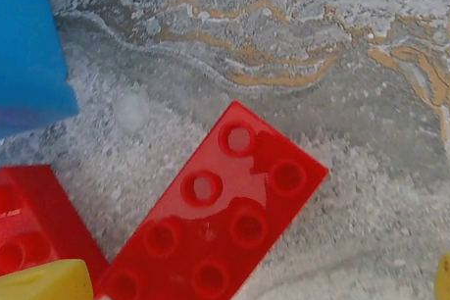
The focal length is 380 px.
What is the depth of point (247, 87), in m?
0.12
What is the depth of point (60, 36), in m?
0.13
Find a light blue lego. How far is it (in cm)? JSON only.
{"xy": [6, 87], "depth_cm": 7.8}
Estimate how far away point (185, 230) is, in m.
0.10
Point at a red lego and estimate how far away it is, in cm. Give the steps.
Location: (241, 188)
Edges: (162, 195), (255, 265)
Size in pixels = sqrt((255 - 162)**2 + (265 - 195)**2) = 116 px
True size ~ 3.0 cm
Distance from the camera = focal length * true size / size in pixels = 380 * 3.0 / 116 = 9.8 cm
